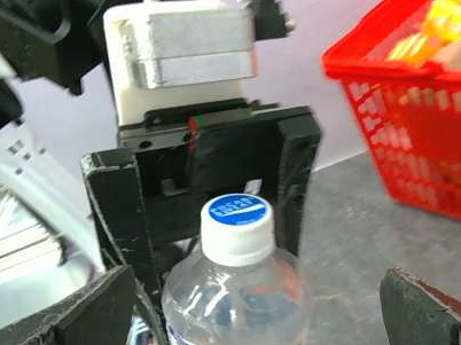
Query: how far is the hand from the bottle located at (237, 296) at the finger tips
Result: 4.2 centimetres
